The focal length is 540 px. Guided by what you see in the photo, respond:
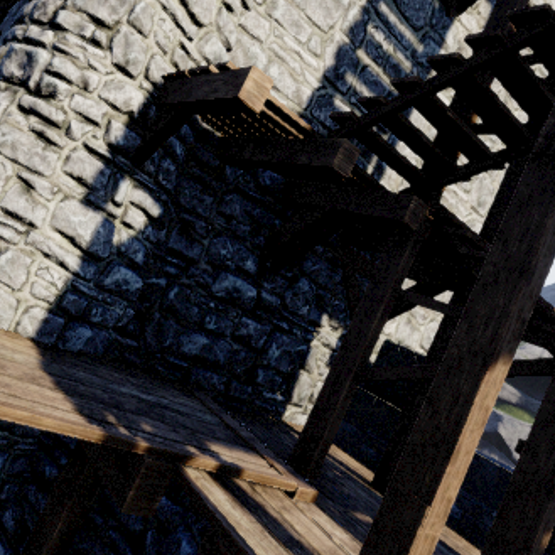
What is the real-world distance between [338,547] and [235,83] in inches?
165

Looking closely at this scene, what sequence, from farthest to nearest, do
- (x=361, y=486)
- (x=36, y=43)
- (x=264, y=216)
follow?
(x=264, y=216)
(x=361, y=486)
(x=36, y=43)

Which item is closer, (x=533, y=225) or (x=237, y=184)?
(x=533, y=225)

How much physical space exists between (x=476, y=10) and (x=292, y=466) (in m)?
8.89

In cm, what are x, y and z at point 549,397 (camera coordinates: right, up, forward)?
(232, -100, 511)

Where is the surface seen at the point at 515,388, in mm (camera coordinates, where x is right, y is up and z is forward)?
(32625, -14922, 81457)

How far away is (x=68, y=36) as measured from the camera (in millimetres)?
5829

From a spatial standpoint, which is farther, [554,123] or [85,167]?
[85,167]

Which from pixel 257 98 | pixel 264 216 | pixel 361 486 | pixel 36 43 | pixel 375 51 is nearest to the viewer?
pixel 257 98

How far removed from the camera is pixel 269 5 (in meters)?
7.58

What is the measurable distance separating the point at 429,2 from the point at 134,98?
620 centimetres

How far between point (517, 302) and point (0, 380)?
12.8 feet

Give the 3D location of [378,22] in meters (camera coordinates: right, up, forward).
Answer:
(1.67, 4.31, 8.89)

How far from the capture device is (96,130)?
599 centimetres

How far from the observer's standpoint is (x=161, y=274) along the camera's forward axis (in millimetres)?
7276

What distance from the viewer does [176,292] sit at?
7.43 meters

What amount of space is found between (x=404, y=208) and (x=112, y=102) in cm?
366

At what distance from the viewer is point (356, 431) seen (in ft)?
31.3

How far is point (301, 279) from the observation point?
889 cm

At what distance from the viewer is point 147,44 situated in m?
6.13

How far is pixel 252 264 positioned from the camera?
26.5ft

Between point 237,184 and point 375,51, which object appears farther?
point 375,51

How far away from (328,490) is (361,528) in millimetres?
809
